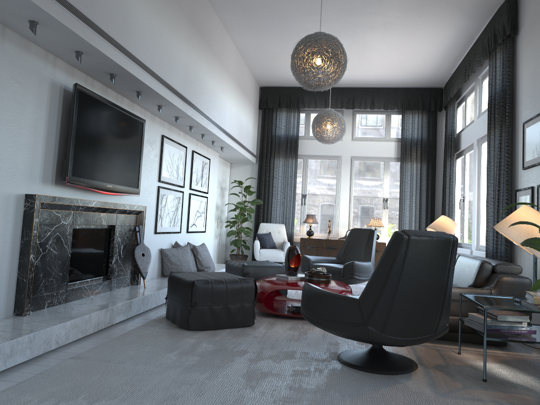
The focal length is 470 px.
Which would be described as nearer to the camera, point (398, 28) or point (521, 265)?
point (521, 265)

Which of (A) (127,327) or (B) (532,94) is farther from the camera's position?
(B) (532,94)

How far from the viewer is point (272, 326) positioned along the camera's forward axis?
145 inches

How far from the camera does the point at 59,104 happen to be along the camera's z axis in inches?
130

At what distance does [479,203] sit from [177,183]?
3892mm

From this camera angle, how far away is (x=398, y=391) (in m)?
2.36

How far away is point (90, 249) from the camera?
3810mm

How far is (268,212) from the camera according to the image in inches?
328

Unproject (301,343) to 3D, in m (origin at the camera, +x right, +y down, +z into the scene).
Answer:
(0.21, 1.09, 3.19)

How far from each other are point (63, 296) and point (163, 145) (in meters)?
2.19

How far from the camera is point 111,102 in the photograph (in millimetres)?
3773

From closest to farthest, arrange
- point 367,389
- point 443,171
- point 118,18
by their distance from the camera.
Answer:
point 367,389
point 118,18
point 443,171

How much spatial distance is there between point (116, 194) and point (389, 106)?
5.55 meters

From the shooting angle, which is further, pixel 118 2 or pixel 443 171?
pixel 443 171

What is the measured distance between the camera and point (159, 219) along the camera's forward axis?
202 inches

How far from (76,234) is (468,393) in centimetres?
286

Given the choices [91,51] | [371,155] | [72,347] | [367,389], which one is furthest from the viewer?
[371,155]

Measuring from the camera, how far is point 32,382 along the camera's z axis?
2214 millimetres

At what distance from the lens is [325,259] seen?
590 cm

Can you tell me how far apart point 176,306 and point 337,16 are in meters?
3.85

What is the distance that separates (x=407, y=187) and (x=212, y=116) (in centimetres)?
389

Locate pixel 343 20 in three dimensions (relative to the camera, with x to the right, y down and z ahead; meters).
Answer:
(0.89, -1.97, 5.65)

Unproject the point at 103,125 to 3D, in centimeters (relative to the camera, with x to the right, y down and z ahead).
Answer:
(-131, -46, 369)
